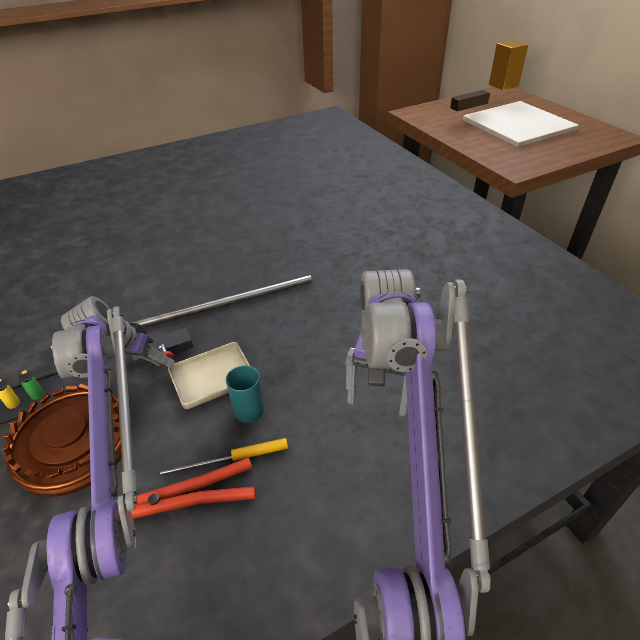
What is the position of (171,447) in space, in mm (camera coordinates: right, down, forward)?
(-303, 260, 991)

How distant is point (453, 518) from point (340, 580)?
0.749 feet

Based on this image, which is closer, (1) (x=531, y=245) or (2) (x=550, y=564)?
(1) (x=531, y=245)

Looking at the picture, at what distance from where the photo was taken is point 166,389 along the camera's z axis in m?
1.103

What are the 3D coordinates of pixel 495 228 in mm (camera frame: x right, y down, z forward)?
(558, -291, 1546)

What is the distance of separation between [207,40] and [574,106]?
196.4 centimetres

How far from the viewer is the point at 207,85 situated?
2803mm

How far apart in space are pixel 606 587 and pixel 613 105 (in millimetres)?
2048

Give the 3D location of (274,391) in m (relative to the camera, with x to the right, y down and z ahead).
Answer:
(-0.102, 0.160, 1.090)

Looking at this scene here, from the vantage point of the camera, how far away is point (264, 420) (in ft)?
3.390

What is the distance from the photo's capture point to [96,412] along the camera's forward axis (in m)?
0.750

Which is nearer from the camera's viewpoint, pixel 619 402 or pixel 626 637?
pixel 619 402

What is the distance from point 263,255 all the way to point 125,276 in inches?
15.95

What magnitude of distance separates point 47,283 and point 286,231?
72.0cm

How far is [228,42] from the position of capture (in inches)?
107.03

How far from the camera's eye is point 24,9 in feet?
7.056

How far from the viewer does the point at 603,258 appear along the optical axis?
2.598 m

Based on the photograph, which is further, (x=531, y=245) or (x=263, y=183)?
(x=263, y=183)

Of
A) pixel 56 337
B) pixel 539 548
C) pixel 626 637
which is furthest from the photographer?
pixel 539 548

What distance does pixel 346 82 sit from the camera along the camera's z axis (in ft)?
10.480

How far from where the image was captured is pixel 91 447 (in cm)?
71.4

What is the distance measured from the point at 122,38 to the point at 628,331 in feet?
8.609

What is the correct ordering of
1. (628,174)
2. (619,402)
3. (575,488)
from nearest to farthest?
(575,488) < (619,402) < (628,174)
